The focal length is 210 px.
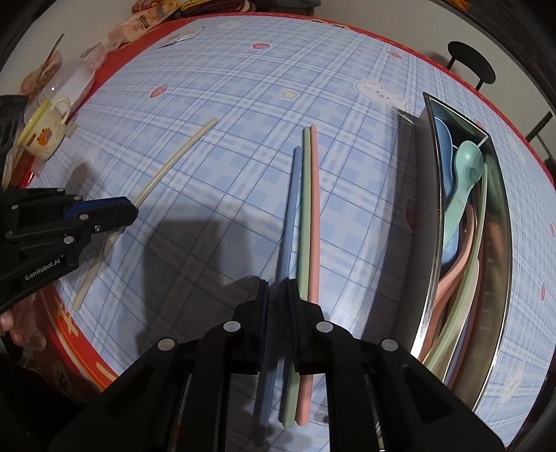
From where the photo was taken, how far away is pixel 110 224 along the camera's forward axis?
122 mm

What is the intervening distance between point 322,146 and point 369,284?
113mm

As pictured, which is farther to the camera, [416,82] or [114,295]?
[416,82]

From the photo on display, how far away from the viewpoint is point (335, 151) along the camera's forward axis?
0.161 m

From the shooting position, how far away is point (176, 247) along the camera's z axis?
14.2 centimetres

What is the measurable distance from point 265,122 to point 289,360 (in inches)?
7.34

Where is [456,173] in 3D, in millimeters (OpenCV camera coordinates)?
(158, -51, 133)

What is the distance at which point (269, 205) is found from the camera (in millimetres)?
148

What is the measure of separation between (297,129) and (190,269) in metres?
0.141

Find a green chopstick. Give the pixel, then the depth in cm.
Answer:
(304, 209), 14.5 cm

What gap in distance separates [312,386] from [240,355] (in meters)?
0.078

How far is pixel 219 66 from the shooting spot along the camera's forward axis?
21.2 centimetres

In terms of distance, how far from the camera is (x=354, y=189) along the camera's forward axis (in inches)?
5.90

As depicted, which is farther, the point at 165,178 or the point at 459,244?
the point at 165,178

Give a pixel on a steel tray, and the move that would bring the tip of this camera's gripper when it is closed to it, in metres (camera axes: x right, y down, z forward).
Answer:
(425, 244), offset (0.091, -0.028, -0.020)

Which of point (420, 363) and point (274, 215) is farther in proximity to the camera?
point (274, 215)

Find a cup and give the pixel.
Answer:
(42, 134)

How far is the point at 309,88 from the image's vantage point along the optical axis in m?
0.188

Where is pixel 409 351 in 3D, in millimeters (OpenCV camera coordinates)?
(67, 60, 79)

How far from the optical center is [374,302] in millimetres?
125

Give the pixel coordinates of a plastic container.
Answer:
(74, 81)
